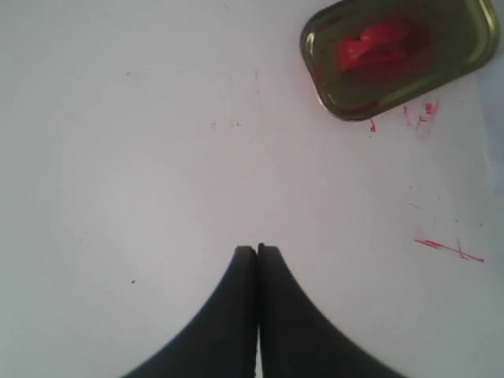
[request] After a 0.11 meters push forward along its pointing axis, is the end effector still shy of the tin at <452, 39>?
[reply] yep
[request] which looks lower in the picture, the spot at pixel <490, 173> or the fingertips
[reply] the fingertips
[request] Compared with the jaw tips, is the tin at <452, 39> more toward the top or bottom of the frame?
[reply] top
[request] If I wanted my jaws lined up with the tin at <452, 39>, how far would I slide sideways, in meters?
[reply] 0.144 right
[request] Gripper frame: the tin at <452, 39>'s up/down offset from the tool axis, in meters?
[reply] 0.062 up
